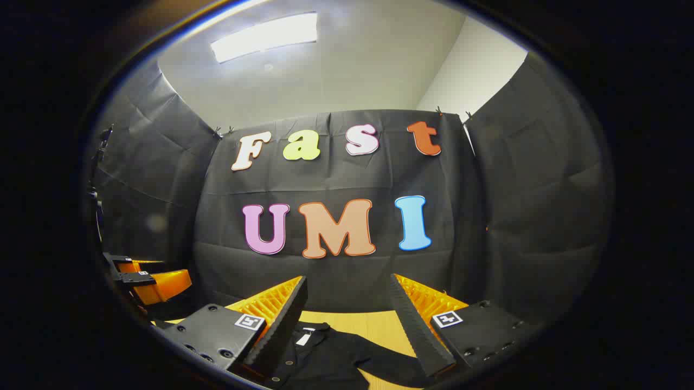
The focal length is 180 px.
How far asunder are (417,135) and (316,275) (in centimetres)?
108.8

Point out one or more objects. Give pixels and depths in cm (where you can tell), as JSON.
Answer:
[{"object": "overhead light panel", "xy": [265, 37]}, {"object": "counter", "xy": [379, 327], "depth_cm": 59.0}, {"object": "garment", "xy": [331, 352]}]

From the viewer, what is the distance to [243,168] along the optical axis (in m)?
0.988

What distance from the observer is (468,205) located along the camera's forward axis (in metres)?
0.825

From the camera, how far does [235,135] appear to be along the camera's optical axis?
3.583ft

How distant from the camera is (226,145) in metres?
1.070

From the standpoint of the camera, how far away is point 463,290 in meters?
0.723

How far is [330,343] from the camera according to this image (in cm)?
45.7

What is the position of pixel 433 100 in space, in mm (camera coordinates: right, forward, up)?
(1136, 1609, 1594)

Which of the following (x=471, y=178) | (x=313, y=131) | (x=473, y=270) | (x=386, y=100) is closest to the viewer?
(x=473, y=270)

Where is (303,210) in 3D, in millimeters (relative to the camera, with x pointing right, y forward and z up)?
(-200, 885, 11)

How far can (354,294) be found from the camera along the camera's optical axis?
0.774 metres

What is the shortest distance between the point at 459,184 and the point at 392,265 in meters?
0.632

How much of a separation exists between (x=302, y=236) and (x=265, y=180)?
44.2 centimetres

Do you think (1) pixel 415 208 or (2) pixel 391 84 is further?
(2) pixel 391 84

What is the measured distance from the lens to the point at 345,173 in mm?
930

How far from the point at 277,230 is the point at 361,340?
71.2 cm

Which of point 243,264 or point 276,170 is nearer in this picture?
point 243,264
